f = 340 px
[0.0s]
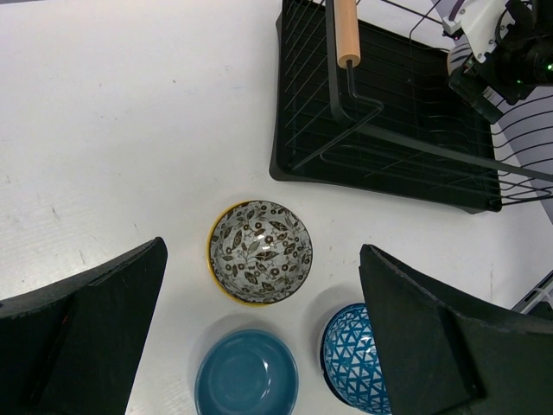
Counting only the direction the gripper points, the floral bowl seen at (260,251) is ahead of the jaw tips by 6 inches.
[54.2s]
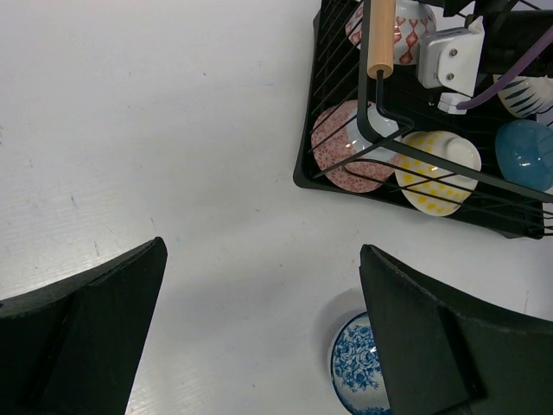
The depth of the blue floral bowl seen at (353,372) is 16 inches.
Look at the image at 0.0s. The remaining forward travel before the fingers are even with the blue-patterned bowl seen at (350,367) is 1 inch.
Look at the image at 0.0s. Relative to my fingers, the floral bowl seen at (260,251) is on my left.
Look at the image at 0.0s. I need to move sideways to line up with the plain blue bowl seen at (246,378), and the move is 1 inch left.
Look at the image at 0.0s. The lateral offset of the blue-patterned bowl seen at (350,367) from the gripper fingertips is 4 inches right.
